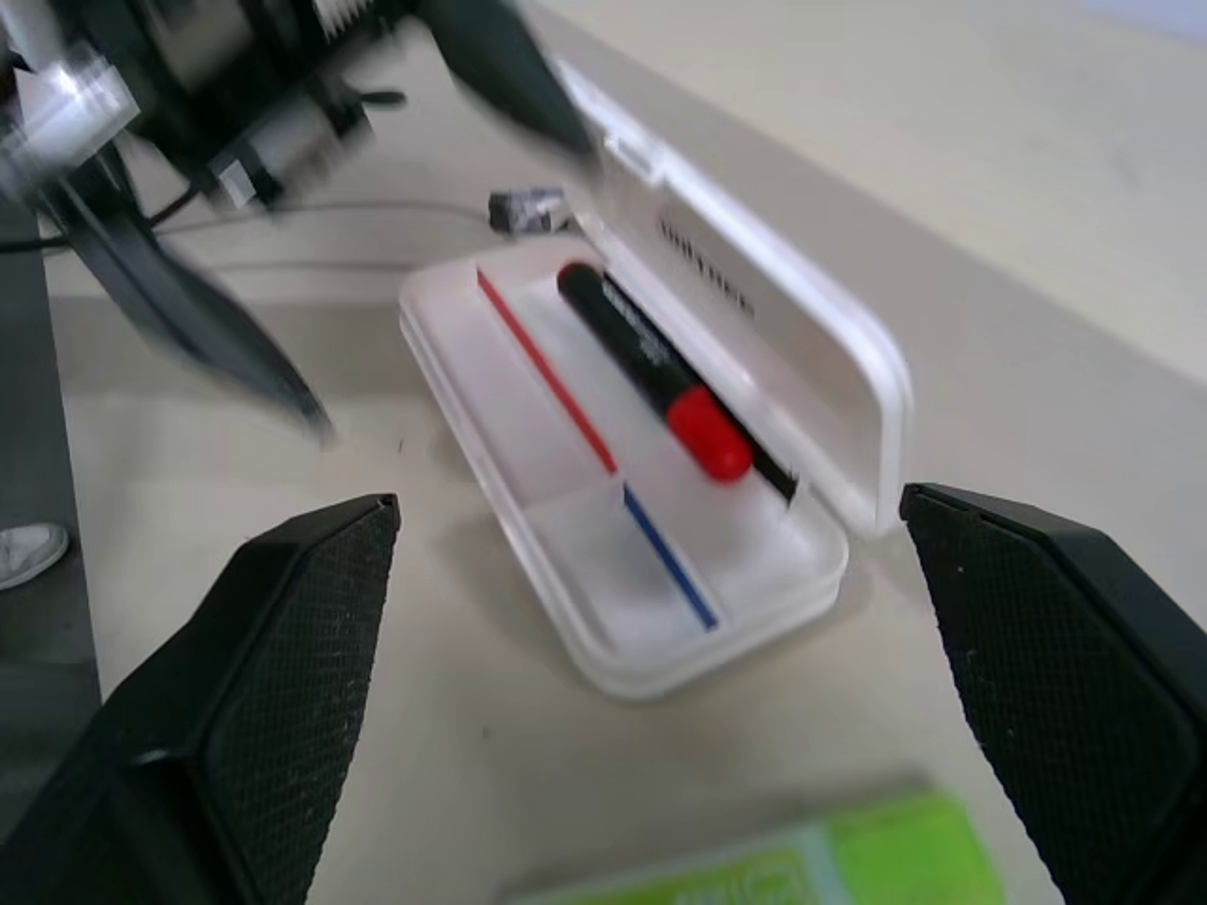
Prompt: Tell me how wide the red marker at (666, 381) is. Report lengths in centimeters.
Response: 1.8 cm

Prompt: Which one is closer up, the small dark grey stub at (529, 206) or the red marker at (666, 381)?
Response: The red marker

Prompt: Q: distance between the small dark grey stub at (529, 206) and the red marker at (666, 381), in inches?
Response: 5.3 in

